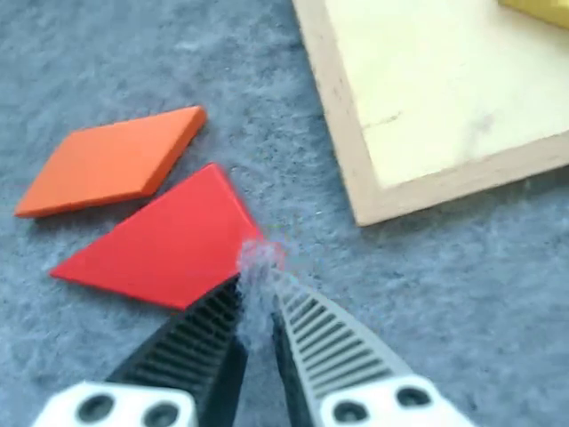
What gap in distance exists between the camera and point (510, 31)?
0.124 meters

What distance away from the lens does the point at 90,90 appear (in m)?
0.146

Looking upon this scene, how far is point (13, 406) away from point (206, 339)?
0.097 m

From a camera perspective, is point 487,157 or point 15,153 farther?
point 15,153

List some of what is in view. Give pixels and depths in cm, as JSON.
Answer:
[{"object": "red triangle", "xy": [164, 245], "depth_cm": 12.9}]

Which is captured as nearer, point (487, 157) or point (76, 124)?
point (487, 157)

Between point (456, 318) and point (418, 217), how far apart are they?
33 mm

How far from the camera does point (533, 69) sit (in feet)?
0.400

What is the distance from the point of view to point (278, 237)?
0.133m

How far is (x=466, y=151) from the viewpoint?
0.403 feet

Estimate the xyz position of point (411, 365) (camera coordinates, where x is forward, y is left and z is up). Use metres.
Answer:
(0.124, -0.039, -0.047)

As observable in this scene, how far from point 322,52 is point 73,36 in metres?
0.094

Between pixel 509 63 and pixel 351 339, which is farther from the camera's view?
pixel 509 63

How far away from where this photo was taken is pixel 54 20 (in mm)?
150

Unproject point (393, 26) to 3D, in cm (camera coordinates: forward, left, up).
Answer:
(12.9, -3.5, 6.0)

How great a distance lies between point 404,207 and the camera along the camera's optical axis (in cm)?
11.9

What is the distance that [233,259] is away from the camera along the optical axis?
0.412 feet
